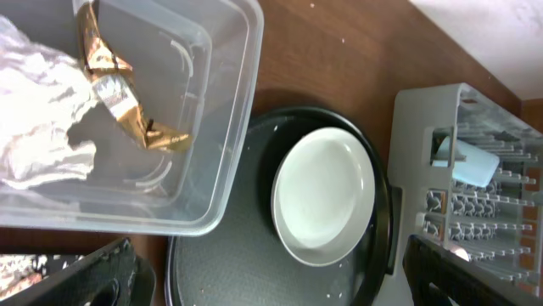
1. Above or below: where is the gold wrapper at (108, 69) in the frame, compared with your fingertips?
In the frame, the gold wrapper at (108, 69) is above the fingertips.
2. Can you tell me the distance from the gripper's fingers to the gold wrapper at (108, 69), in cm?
The fingertips are 20.4 cm from the gold wrapper at (108, 69).
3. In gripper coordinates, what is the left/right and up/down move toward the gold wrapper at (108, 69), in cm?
The sideways and vertical offset from the gripper's axis to the gold wrapper at (108, 69) is 13.0 cm left and 3.7 cm up.
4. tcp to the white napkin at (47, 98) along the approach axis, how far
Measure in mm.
That'd be 129 mm.
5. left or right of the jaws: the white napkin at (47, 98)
Left.
